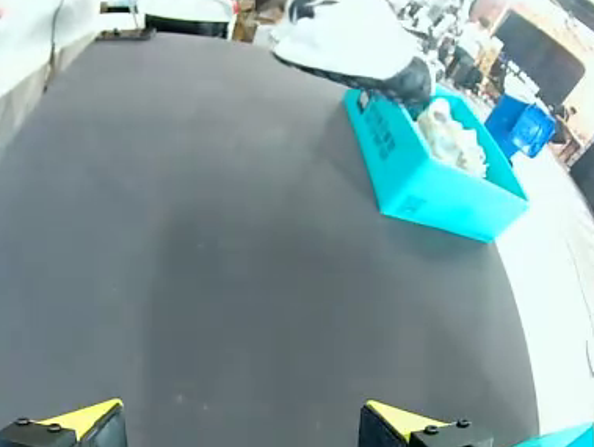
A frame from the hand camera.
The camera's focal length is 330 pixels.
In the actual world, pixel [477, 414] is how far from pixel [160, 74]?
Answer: 85.0 centimetres
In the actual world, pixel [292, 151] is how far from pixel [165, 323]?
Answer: 36.5 centimetres
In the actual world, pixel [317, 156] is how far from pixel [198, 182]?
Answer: 22.6 centimetres
